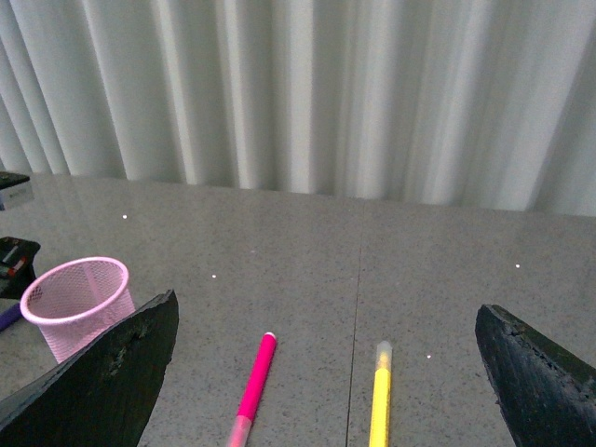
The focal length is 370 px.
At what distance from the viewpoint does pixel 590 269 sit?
0.51 metres

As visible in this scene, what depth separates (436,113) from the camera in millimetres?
625

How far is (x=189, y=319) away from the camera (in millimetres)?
429

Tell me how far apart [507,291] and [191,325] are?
0.40 metres

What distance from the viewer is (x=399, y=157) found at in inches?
26.74

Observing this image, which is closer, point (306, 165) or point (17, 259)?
point (17, 259)

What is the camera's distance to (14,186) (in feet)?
1.31

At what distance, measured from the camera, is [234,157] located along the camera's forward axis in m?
0.75

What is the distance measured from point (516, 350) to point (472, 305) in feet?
1.34

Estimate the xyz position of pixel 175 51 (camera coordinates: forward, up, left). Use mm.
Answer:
(627, 300, 209)

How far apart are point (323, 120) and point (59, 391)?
63.5cm

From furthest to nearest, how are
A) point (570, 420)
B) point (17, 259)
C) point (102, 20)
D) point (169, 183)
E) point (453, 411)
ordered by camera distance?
point (169, 183) → point (102, 20) → point (17, 259) → point (453, 411) → point (570, 420)

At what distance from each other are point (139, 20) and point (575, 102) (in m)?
0.73

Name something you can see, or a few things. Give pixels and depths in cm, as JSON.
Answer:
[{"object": "cup", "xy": [74, 303], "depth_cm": 37.6}, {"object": "pink pen", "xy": [253, 378], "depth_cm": 35.2}]

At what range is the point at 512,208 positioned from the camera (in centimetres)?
66.4

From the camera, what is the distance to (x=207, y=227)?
1.994 feet

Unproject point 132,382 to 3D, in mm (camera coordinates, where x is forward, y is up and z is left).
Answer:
(77, -32, 35)

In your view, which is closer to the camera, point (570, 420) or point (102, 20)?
point (570, 420)
